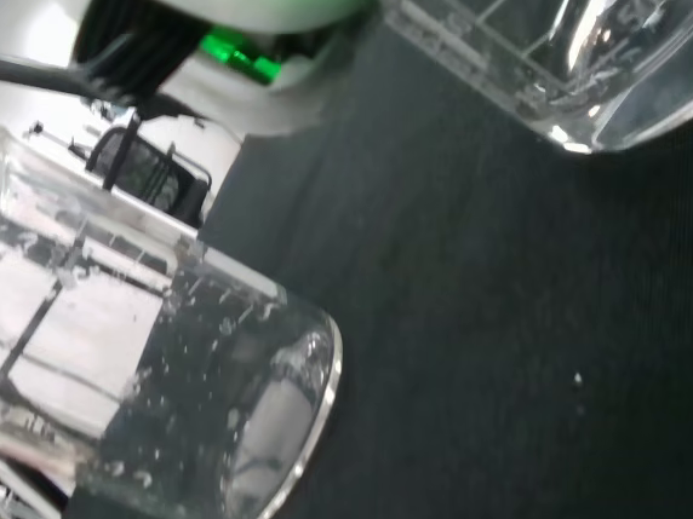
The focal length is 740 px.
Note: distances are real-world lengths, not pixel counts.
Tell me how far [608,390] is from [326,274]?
0.14m

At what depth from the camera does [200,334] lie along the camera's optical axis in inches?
6.80

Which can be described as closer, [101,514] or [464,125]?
[464,125]

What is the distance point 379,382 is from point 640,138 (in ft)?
0.25

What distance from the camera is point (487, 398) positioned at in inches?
4.91

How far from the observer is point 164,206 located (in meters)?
3.64

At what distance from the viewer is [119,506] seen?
324 millimetres

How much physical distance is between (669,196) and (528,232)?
0.03m

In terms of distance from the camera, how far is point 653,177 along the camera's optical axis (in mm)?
115

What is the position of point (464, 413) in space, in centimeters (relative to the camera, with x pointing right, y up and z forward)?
(2.0, -2.7, 12.8)

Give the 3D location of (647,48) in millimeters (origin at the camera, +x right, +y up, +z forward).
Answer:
(51, 36, 124)

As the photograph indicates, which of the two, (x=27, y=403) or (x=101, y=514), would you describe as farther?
(x=101, y=514)

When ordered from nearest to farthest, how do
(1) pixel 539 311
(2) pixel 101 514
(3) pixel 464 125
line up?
(1) pixel 539 311
(3) pixel 464 125
(2) pixel 101 514

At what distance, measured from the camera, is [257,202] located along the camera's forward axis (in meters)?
0.41

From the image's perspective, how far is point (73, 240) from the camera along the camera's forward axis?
0.531 feet

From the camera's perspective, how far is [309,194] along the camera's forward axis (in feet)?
1.03

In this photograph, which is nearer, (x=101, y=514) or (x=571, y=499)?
(x=571, y=499)

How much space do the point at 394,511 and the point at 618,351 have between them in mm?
53

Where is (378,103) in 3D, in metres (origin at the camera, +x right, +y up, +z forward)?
(0.013, 0.061, 0.289)

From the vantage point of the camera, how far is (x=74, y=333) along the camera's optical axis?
0.16 metres

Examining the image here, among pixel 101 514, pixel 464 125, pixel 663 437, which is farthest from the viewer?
pixel 101 514

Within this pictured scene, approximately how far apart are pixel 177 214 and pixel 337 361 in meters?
3.55

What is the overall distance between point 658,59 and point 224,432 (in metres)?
0.12
